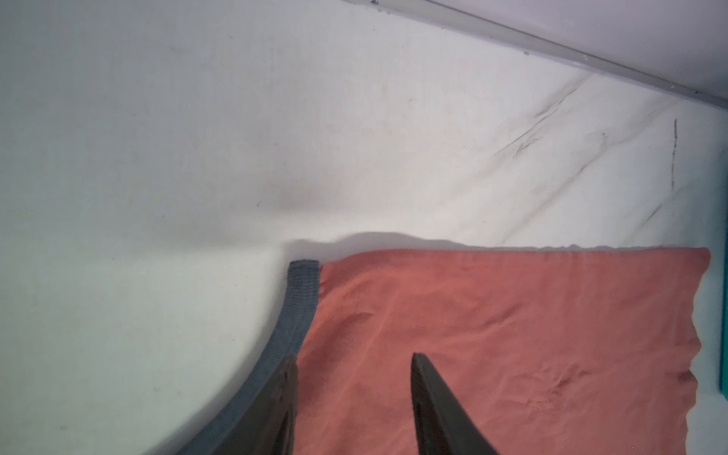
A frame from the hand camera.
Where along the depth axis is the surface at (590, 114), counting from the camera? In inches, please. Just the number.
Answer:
8.8
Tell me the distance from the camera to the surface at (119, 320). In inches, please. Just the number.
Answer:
4.7
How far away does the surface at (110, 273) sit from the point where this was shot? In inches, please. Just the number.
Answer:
4.6
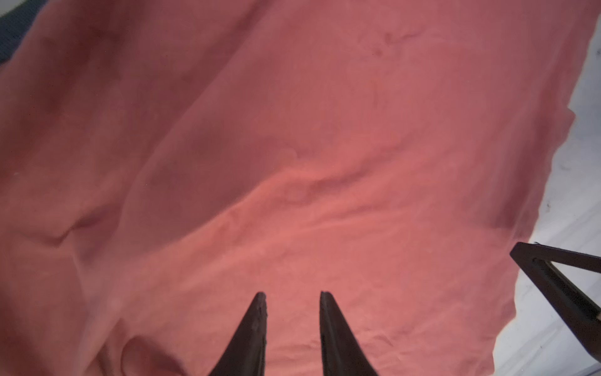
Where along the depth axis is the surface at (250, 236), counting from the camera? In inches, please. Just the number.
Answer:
6.4
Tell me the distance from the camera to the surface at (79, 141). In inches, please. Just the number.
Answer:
5.0
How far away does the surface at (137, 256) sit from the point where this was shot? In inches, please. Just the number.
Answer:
5.7
